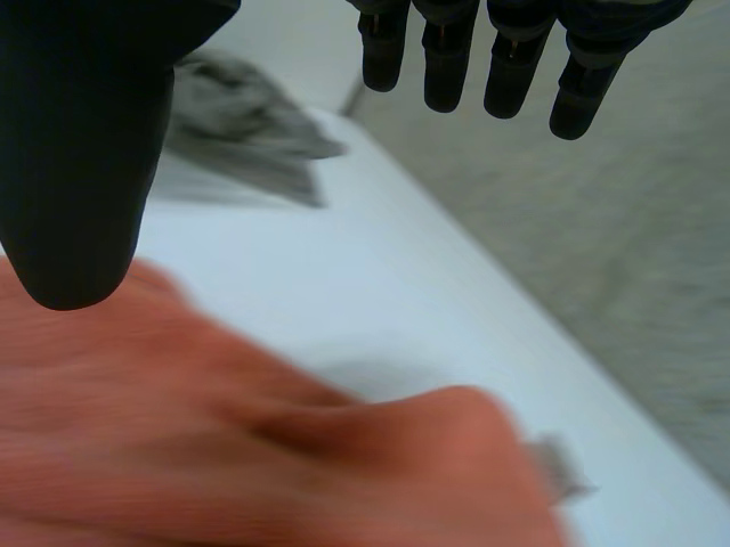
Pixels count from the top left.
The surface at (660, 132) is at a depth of 0.557 metres.
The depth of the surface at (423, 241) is 0.629 metres.
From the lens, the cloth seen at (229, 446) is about 0.245 metres away.
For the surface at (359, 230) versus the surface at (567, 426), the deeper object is the surface at (359, 230).
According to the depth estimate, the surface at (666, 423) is 0.560 metres from the camera.
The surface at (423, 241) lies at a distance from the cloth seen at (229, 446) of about 0.438 metres.
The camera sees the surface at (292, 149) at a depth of 0.593 metres.
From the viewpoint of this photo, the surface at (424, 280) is 0.535 metres away.
